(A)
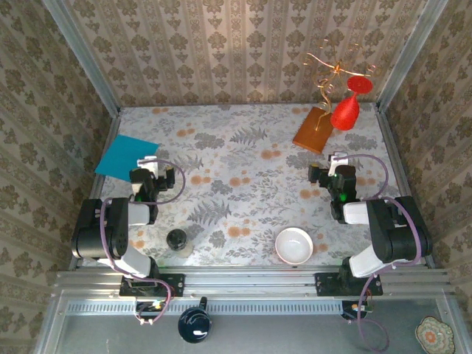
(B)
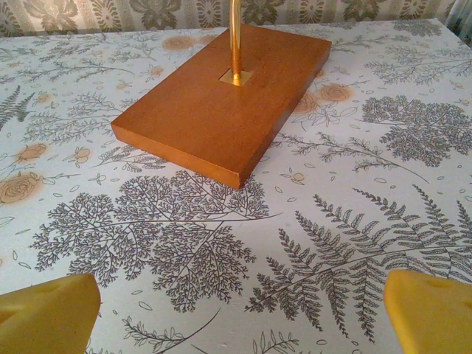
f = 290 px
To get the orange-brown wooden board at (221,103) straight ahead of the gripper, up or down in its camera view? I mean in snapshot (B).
up
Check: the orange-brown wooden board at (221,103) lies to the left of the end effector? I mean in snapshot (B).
yes
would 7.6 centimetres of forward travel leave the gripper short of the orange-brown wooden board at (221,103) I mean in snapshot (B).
yes
